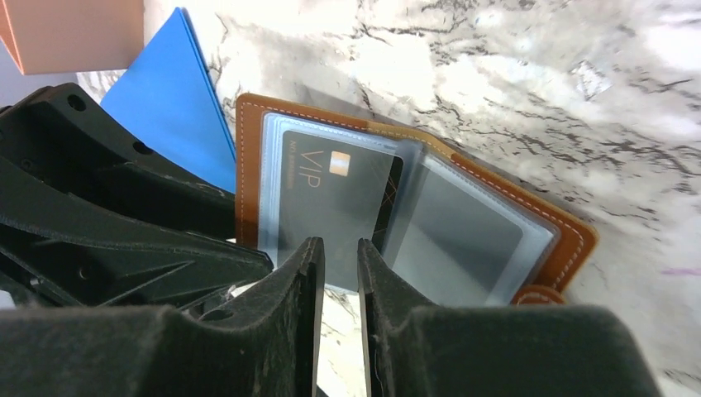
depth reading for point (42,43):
0.268 m
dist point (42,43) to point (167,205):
0.202 m
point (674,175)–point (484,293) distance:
0.075 m
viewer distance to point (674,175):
0.103 m
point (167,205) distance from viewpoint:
0.186 m
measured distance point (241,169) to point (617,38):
0.148 m
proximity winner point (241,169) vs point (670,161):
point (670,161)
